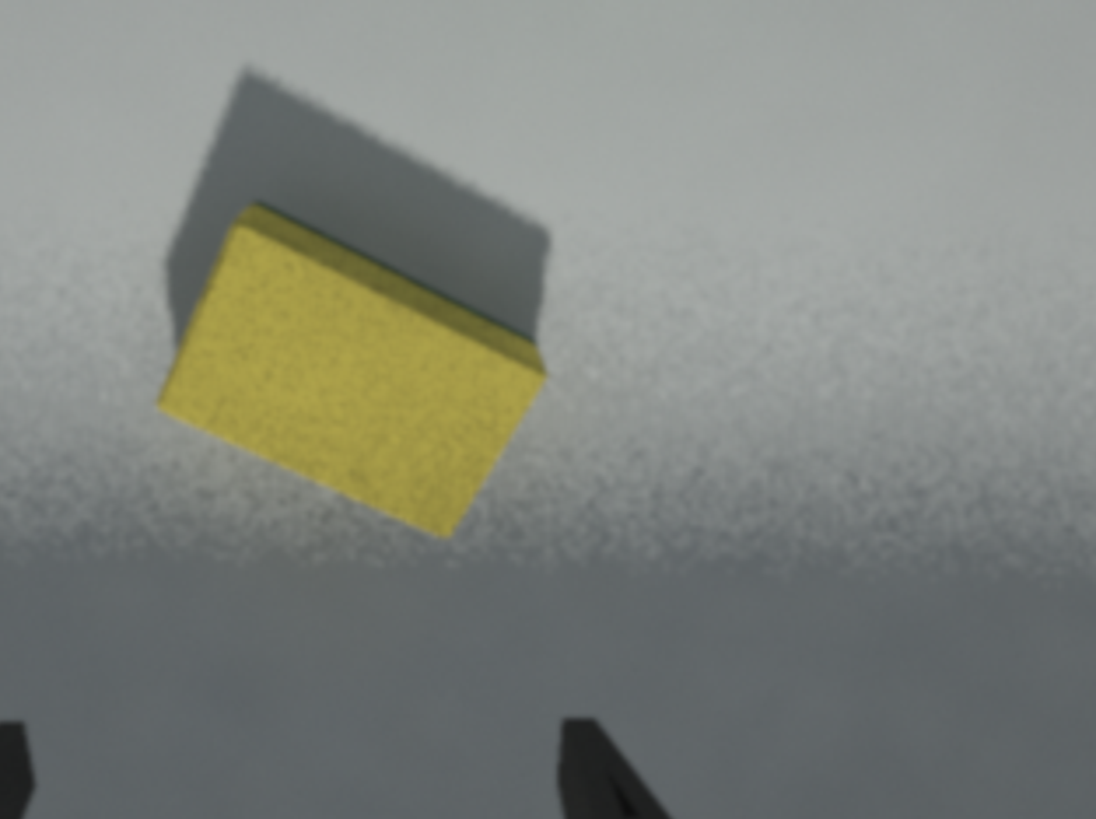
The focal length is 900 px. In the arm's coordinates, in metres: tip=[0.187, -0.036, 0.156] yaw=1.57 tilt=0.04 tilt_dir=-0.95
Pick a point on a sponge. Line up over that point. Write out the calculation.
Sponge: pixel (351, 372)
Spot straight below the gripper: (368, 339)
Error right in the image ≈ -0.005 m
Error up in the image ≈ -0.010 m
Image right, in the arm's axes = (cos(yaw), sin(yaw)) = (cos(1.57), sin(1.57)) = (0.001, 1.000)
Image up, in the arm's axes = (-sin(yaw), cos(yaw)) = (-1.000, 0.001)
Move = error right × image right + error up × image up = -0.005 × (0.001, 1.000) + (-0.010) × (-1.000, 0.001) = (0.010, -0.005) m
Target = tip + move = (0.187, -0.036) + (0.010, -0.005) = (0.197, -0.041) m
Distance to move = √(0.010² + (-0.005)²) = 0.011 m
Lined up before moving (within 0.02 m)? 0.011 < 0.02, so yes
